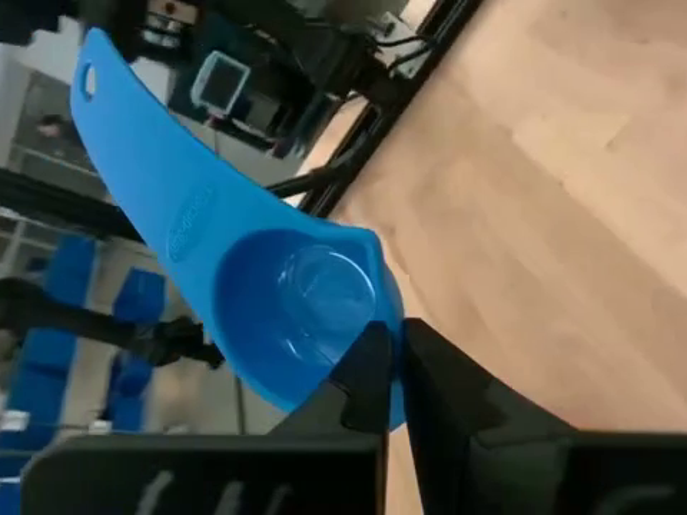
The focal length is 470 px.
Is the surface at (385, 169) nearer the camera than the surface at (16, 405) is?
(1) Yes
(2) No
(1)
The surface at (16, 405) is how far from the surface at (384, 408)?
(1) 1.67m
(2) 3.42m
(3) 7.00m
(2)
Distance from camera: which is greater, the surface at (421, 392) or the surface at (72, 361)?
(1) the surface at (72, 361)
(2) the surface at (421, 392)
(1)
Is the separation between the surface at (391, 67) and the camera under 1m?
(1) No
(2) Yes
(2)
